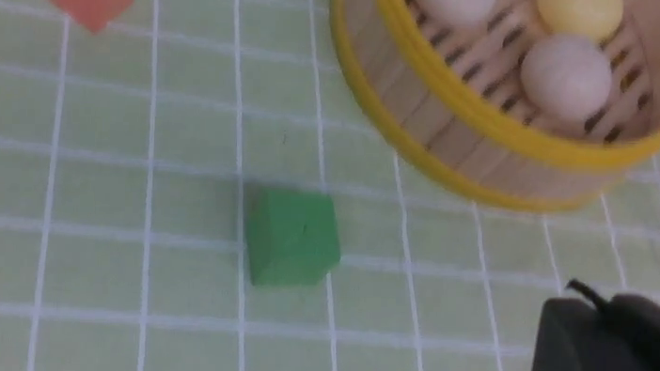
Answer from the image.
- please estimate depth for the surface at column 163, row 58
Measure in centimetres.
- 46 centimetres
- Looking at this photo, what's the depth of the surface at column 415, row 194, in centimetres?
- 49 centimetres
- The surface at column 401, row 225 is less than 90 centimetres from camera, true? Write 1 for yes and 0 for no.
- 1
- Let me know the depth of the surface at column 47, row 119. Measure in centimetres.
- 41 centimetres
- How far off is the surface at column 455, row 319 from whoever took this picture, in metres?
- 0.46 metres
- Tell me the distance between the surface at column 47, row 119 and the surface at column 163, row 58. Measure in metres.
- 0.08 metres
